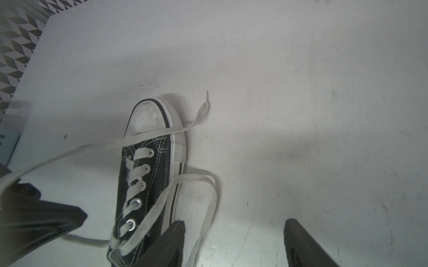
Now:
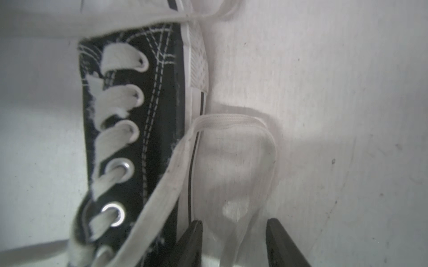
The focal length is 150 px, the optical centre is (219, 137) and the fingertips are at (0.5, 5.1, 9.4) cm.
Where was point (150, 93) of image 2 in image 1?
[153, 166]
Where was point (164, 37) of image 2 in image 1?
[162, 141]
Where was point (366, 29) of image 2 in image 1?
[261, 132]
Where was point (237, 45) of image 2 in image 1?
[202, 137]
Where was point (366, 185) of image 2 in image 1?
[264, 217]
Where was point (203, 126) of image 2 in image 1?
[179, 181]
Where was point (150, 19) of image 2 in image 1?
[156, 135]
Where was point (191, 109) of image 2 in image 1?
[173, 172]
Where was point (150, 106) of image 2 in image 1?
[153, 172]
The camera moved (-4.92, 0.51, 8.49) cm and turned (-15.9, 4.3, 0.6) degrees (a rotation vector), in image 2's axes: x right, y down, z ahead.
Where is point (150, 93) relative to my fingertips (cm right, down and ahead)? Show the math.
Match in image 1: (153, 166)
Lens distortion: small, but non-square pixels can throw off triangulation
Depth by eye ≈ 7.9 cm
Right of the camera = (x − centre x) × depth / focal length = (150 − 219) × 7.9 / 150 = -3.6 cm
Down from the camera = (y − centre y) × depth / focal length = (93 − 137) × 7.9 / 150 = -2.3 cm
Offset = (right, down, depth) − fingertips = (-3.6, -2.3, 7.9) − (0.5, 5.1, 9.4) = (-4.1, -7.4, -1.5) cm
Between the fingers? no
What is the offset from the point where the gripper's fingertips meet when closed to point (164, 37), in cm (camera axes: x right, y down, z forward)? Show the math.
Match in image 1: (162, 141)
Lens distortion: small, but non-square pixels can throw off triangulation
Depth by eye ≈ 8.2 cm
Right of the camera ≈ -3.0 cm
Down from the camera ≈ -5.1 cm
Offset = (right, down, depth) − fingertips = (-3.0, -5.1, 8.2) − (0.5, 5.1, 9.4) = (-3.5, -10.2, -1.2) cm
Between the fingers? no
